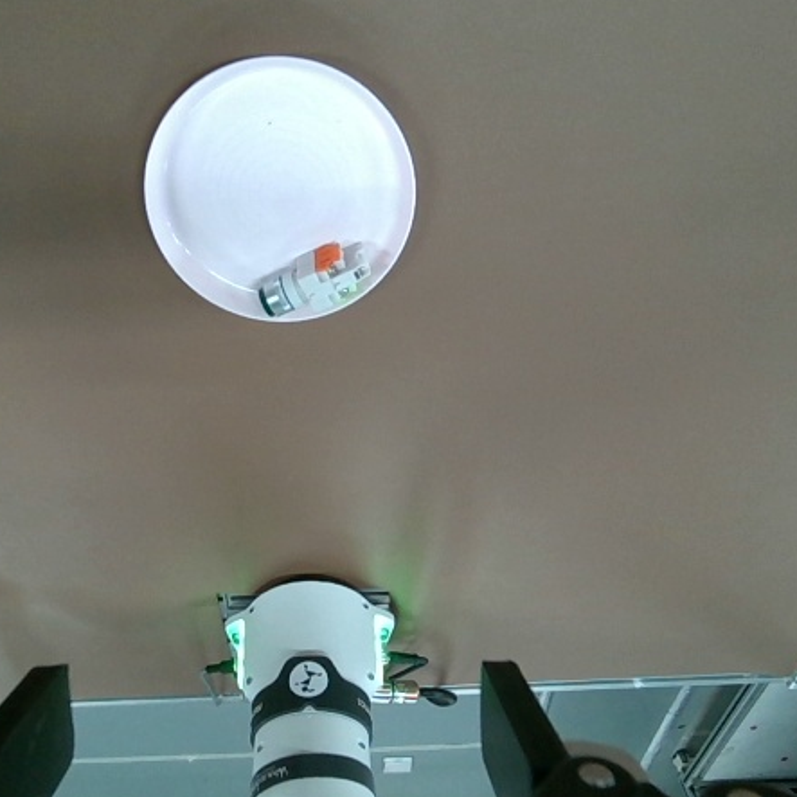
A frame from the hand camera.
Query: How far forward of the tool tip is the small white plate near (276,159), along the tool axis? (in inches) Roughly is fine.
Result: Looks like 13in.
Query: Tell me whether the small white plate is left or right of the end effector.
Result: From what I can see, left.
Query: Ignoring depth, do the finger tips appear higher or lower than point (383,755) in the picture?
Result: In the picture, the finger tips appear higher than point (383,755).
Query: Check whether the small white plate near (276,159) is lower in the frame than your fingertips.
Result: No.
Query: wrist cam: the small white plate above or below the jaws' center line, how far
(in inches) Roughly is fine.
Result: It's 8in up.
